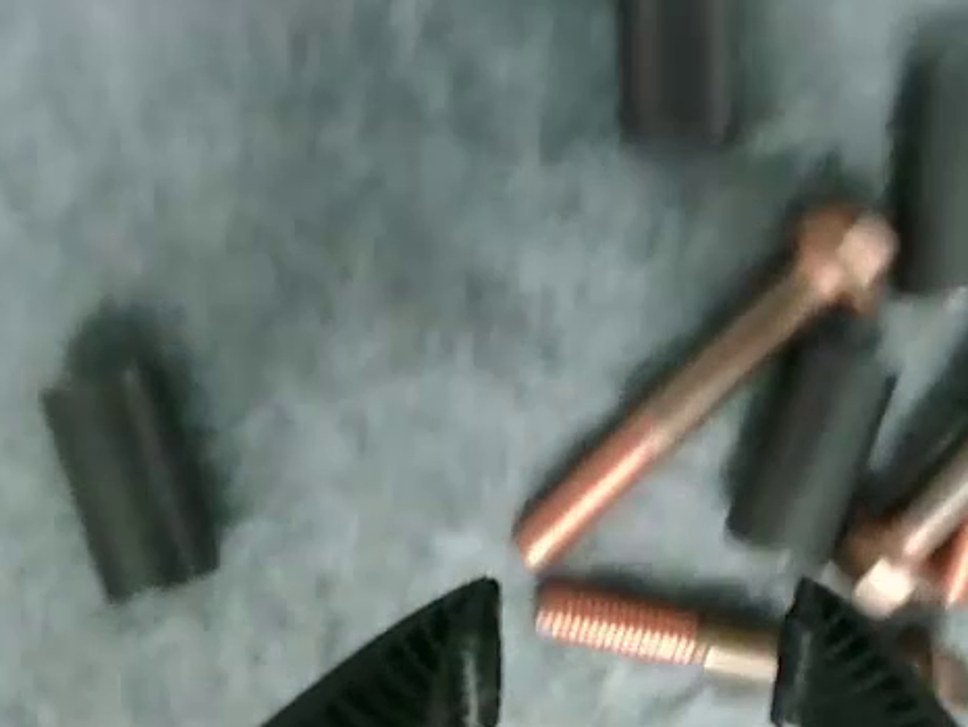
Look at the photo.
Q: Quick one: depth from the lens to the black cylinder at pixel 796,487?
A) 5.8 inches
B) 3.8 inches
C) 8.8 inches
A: A) 5.8 inches
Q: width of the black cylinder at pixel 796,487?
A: 0.7 inches
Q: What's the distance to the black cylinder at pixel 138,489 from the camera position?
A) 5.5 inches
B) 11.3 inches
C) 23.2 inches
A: A) 5.5 inches
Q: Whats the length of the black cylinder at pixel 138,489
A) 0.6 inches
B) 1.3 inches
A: B) 1.3 inches
